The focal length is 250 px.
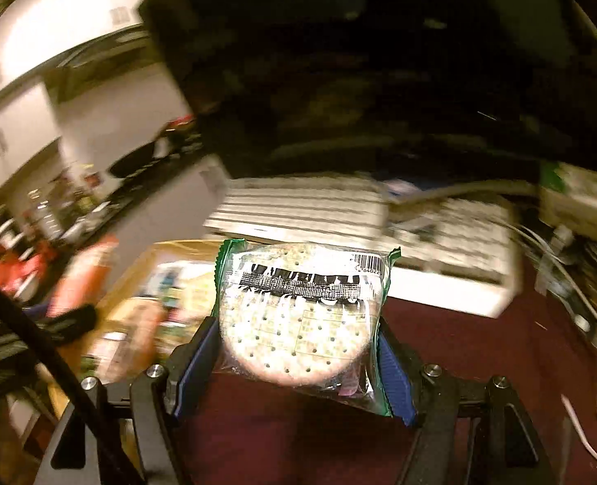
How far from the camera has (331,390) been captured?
0.09 metres

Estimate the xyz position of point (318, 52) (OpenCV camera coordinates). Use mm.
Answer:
(24, -221, 231)

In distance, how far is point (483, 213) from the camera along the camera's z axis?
0.21 meters

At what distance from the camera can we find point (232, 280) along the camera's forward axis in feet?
0.37

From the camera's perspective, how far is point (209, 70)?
11.89 inches

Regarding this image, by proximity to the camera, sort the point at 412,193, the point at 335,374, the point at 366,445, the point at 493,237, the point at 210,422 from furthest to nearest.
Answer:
the point at 412,193 → the point at 493,237 → the point at 210,422 → the point at 366,445 → the point at 335,374

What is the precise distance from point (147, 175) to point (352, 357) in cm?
130.6

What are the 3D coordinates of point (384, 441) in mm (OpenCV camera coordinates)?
(57, 128, 119)

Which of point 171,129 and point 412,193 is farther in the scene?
point 171,129

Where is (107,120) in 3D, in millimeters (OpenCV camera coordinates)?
(-1105, -733, 1026)

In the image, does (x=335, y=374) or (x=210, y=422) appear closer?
(x=335, y=374)

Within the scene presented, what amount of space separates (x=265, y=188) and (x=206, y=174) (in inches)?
34.58

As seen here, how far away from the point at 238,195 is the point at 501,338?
1.354 feet

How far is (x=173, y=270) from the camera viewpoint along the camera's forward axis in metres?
0.34

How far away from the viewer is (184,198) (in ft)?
3.49

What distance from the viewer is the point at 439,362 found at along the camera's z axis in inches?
5.94

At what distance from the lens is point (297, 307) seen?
0.10 meters

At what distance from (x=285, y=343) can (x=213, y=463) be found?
0.15 m

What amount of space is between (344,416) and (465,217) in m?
0.22

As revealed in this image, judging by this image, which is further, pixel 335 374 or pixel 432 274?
pixel 432 274

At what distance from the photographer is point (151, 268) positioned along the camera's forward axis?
0.37m

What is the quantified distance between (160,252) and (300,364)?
1.221 feet

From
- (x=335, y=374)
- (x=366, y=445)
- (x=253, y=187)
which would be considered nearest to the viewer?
(x=335, y=374)
